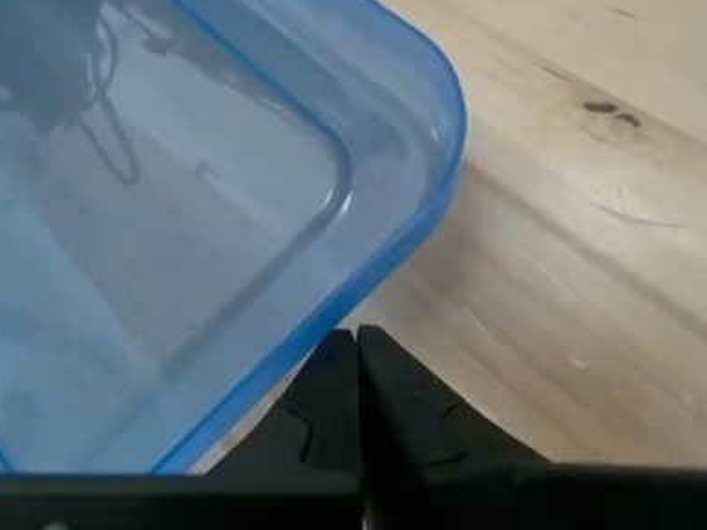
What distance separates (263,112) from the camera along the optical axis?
0.143 meters

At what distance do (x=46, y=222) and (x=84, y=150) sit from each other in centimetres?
2.3

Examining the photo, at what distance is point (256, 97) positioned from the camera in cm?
14.5

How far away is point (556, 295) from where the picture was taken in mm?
118

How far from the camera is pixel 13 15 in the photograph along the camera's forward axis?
0.180 meters

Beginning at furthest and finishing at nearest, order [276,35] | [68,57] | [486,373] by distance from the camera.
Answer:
[68,57], [276,35], [486,373]

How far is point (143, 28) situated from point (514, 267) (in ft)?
0.399

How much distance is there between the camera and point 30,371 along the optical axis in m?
0.144

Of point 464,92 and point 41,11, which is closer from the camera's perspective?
point 464,92

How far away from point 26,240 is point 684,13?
16.7 cm

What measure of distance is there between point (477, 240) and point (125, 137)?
9.7cm

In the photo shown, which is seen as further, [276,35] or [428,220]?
[276,35]

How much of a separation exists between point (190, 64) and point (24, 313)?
0.081 m

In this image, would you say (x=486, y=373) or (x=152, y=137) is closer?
(x=486, y=373)

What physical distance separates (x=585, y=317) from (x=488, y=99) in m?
0.051

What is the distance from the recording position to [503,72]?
13.3 centimetres

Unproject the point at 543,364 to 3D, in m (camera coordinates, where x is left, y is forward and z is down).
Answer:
(-0.035, 0.115, 0.019)

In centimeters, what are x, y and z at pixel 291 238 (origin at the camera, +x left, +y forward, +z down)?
(1.5, 13.4, -0.6)

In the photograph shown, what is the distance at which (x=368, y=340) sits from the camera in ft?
0.327

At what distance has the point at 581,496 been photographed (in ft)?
0.123

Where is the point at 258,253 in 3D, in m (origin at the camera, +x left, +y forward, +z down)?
(0.022, 0.135, -0.003)

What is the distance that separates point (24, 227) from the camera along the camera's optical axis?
0.157m

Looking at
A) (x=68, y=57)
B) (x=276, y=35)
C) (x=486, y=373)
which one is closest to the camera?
(x=486, y=373)
